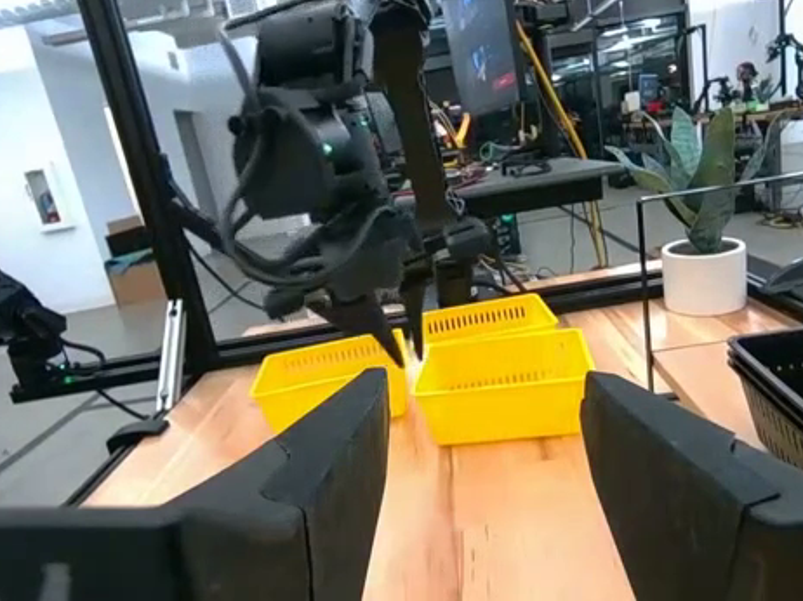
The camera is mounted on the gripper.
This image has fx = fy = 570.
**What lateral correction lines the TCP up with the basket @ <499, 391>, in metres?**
Right by 0.035 metres

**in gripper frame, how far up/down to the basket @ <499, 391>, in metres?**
Down by 0.181 metres

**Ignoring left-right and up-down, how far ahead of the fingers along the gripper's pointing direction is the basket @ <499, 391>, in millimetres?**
303 millimetres

